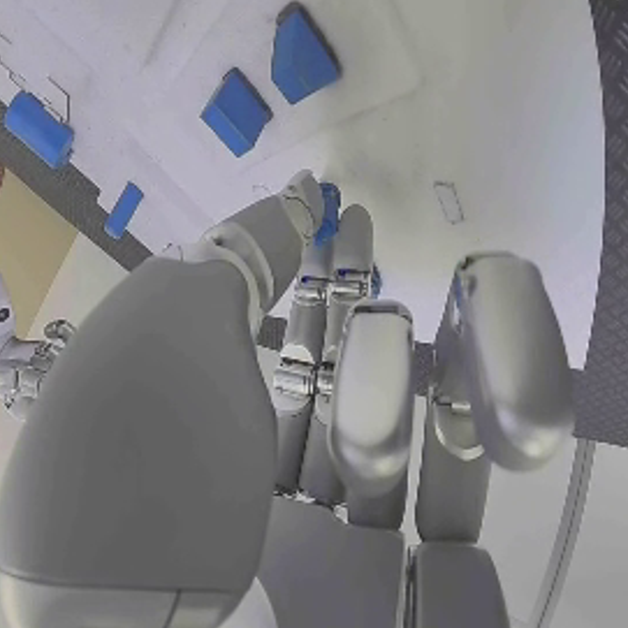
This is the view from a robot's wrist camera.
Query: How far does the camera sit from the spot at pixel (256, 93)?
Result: 10.8 cm
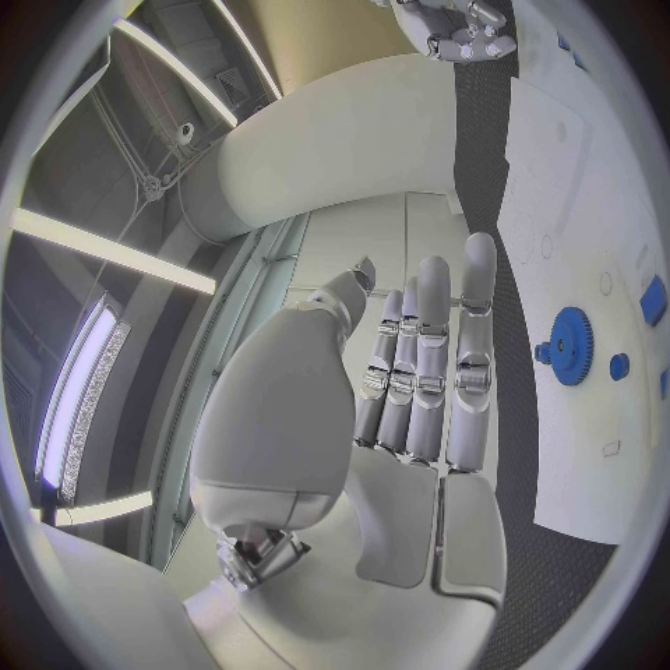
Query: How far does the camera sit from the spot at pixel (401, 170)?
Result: 107.8 cm
